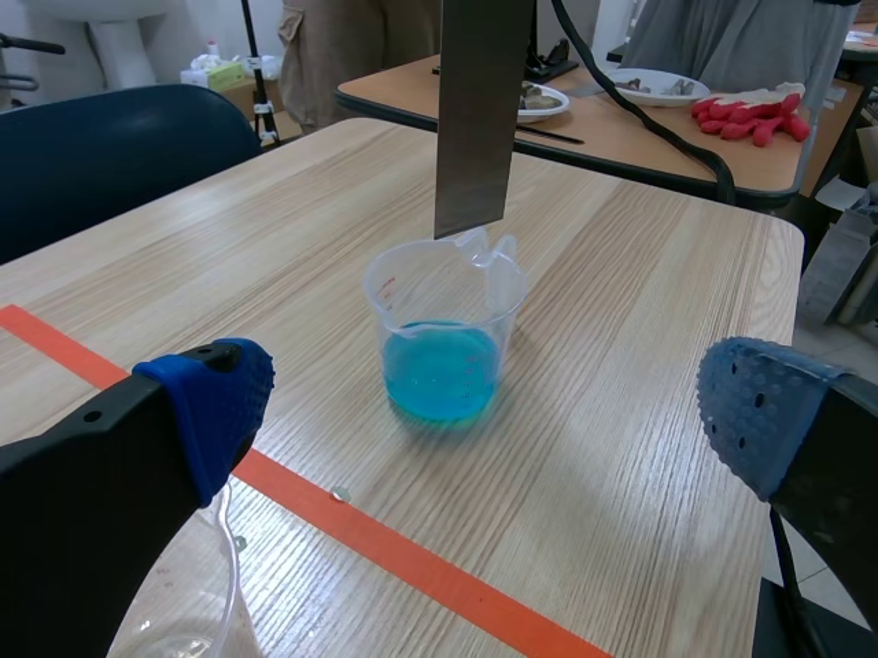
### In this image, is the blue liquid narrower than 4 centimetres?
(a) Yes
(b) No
b

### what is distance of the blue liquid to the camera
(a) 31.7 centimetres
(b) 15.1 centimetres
a

